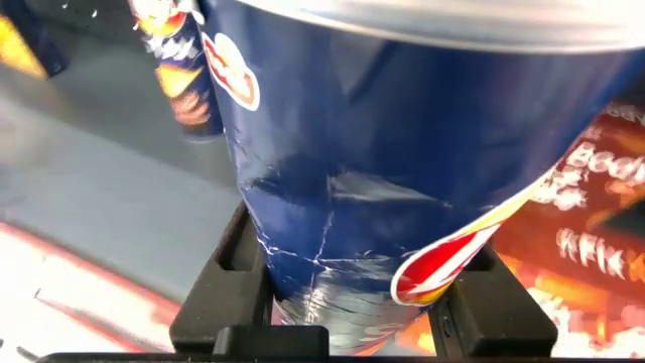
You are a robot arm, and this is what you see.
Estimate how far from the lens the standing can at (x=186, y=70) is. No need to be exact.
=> 33 centimetres
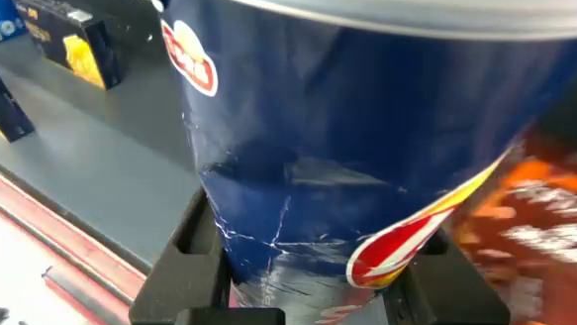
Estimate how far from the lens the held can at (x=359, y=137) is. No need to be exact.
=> 5 centimetres
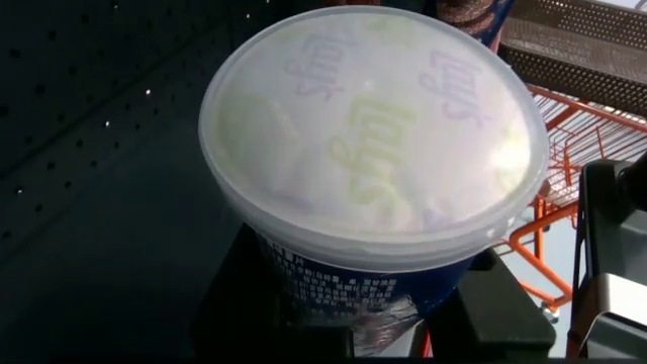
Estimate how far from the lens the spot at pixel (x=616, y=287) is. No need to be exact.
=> 38 centimetres
